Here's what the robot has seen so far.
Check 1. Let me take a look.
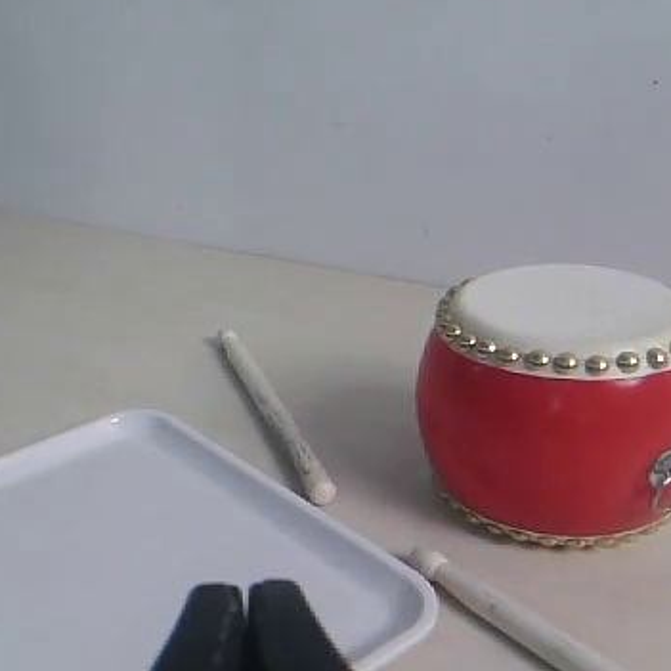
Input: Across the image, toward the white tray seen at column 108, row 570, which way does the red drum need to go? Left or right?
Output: Left
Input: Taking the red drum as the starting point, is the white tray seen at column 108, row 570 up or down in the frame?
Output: Down
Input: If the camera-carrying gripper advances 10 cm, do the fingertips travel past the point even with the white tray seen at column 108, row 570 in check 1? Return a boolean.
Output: False
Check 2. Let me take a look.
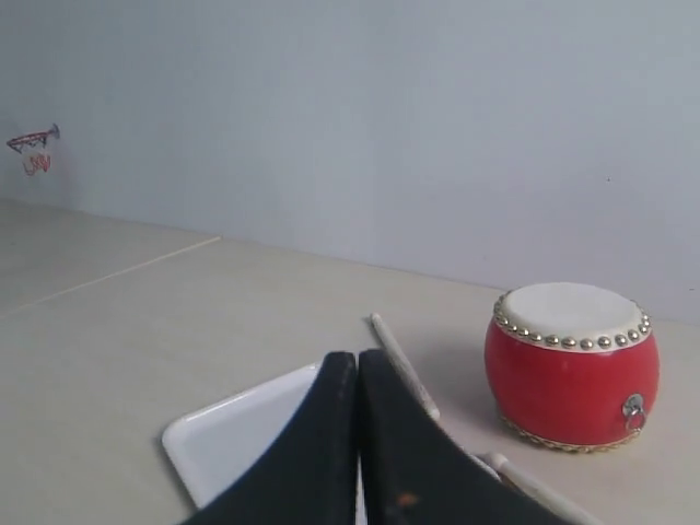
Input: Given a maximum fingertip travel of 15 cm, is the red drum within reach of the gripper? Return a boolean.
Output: False
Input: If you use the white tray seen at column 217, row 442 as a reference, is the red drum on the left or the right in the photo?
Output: Right
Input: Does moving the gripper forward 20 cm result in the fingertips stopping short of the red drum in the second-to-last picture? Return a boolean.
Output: True
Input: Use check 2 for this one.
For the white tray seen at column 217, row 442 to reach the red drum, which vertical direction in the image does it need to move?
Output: Up
